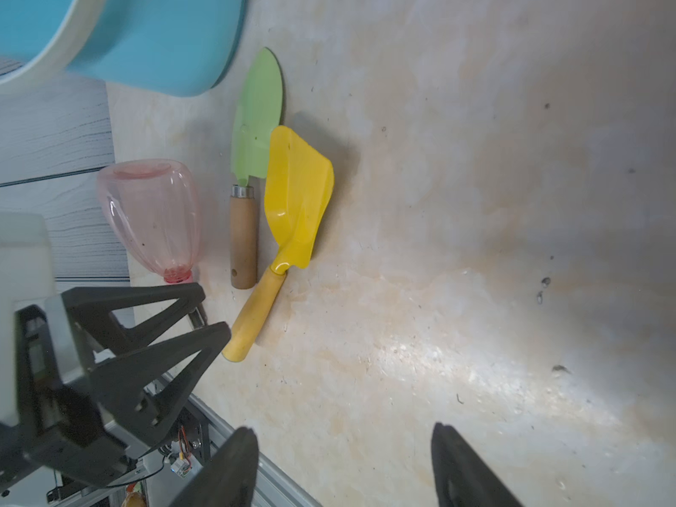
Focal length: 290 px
in-hand camera vertical offset from the gripper's centerline to the light-blue bucket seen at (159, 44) (inches; count down as positive):
-5
approach-axis distance from the jaw tips to the light-blue bucket (inches):
7
the green trowel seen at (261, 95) offset from gripper (L/R) (inches; count left as positive):
3
side offset from the jaws to the light-blue bucket (inches; positive means left):
5
